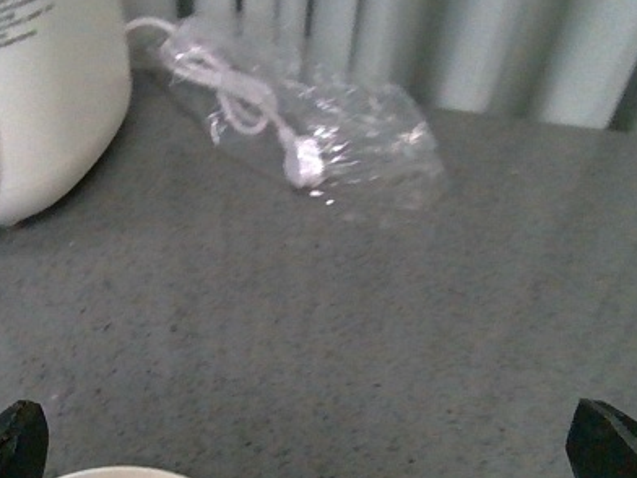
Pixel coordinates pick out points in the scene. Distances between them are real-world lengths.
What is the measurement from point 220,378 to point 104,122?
0.617 ft

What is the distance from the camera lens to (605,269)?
42.5 centimetres

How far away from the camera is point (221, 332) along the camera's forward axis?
34.0 centimetres

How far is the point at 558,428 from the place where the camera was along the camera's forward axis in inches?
12.63

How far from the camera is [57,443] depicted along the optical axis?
274 mm

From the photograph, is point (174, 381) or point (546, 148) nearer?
point (174, 381)

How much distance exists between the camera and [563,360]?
1.173 feet

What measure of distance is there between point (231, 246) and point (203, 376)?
4.10 inches

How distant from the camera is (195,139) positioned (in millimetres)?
489

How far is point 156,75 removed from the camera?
0.550 meters

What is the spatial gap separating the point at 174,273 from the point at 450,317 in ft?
0.523

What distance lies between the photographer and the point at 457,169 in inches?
19.68

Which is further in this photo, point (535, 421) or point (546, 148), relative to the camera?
point (546, 148)

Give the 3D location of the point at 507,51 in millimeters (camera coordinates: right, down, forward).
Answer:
(149, -150, 546)

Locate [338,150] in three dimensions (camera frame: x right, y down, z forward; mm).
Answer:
(12, -58, 434)

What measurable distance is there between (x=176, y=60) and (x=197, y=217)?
17.7cm

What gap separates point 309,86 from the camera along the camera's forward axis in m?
0.462

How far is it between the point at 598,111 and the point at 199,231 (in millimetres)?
357

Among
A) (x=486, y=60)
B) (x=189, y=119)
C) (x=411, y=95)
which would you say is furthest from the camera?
(x=411, y=95)

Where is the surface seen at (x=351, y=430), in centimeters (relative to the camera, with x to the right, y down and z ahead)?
(1.5, 9.0, 30.3)

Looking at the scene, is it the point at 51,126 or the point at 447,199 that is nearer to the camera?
the point at 51,126

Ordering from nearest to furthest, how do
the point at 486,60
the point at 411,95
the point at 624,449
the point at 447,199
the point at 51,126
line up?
the point at 624,449
the point at 51,126
the point at 447,199
the point at 486,60
the point at 411,95

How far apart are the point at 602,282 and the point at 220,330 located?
0.237 meters
